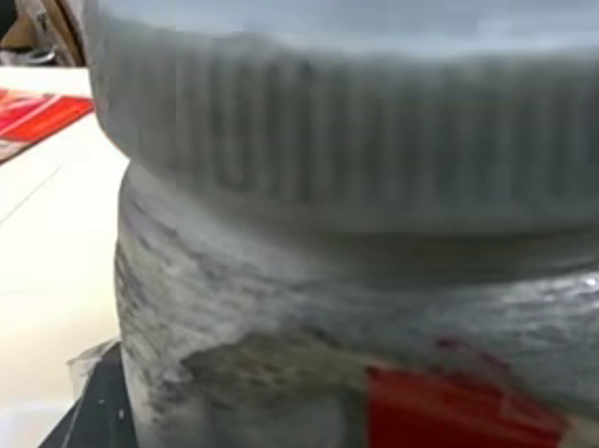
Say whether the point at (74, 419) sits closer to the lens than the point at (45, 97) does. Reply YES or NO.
YES

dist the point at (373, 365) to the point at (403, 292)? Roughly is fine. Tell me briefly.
About 5 millimetres.

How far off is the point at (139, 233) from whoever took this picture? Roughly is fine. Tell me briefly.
The point at (139, 233) sits about 59 millimetres away.

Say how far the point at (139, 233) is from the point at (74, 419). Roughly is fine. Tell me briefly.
Best guess: 22 millimetres.

